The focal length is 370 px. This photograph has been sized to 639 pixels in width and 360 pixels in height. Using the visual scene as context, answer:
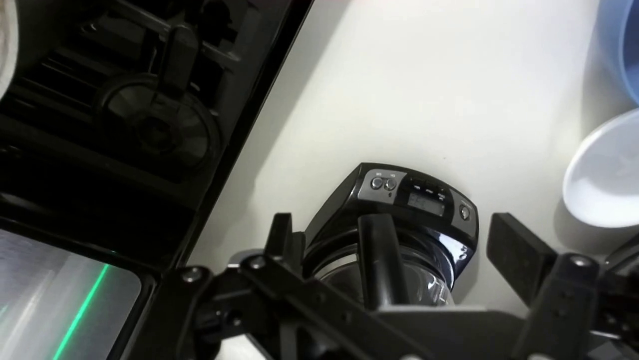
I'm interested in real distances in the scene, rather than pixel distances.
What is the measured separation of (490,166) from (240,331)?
0.322 m

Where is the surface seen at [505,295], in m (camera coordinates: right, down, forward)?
(0.243, 0.150, 0.483)

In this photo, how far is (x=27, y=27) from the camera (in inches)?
7.11

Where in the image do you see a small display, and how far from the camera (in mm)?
(426,203), 349 mm

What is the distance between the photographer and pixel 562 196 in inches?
15.22

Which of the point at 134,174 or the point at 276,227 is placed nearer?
the point at 276,227

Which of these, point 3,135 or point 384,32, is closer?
point 384,32

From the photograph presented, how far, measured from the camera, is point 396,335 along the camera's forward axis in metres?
0.076

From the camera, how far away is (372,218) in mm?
279

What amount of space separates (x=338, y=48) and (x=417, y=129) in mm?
106

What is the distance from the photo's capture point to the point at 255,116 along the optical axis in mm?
338

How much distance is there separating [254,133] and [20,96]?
192mm

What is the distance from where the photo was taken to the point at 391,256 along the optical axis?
258mm

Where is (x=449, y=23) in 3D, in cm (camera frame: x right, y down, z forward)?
(10.1, -12.5, 29.0)

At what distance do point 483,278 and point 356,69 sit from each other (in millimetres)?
318

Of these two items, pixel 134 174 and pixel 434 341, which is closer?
pixel 434 341

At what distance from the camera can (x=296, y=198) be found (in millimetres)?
392

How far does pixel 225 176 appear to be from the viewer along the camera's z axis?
14.70 inches
